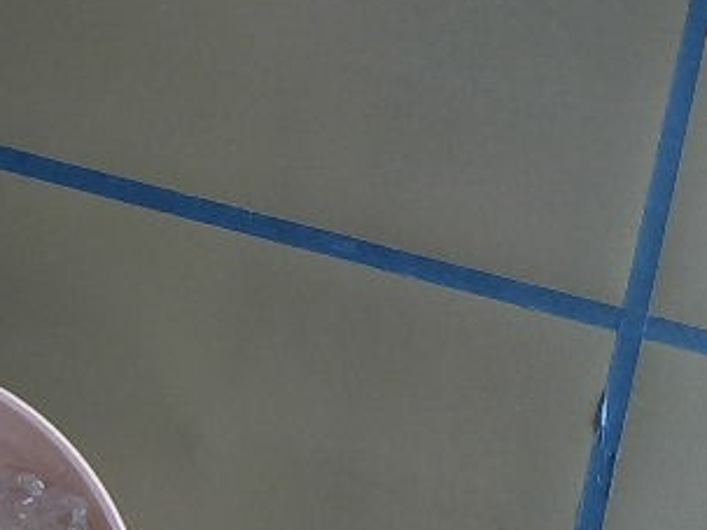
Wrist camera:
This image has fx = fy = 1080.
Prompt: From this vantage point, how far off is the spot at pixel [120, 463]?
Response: 42.2 cm

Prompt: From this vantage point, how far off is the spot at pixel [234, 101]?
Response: 45.9 cm

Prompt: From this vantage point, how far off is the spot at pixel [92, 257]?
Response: 44.2 cm

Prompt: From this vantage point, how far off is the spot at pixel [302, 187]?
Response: 44.9 cm

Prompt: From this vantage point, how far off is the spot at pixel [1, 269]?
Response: 44.1 cm

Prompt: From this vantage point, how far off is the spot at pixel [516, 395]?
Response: 42.8 cm

